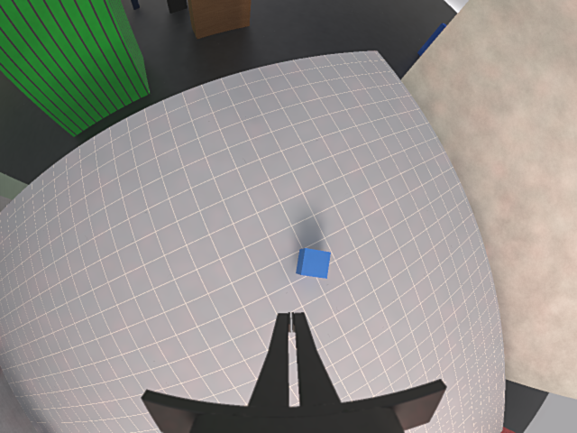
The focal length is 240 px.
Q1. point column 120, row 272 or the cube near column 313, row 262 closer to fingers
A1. the cube near column 313, row 262

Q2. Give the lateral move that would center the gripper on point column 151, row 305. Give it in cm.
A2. left by 16.1 centimeters

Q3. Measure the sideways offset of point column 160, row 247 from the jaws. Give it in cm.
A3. left by 14.9 centimeters

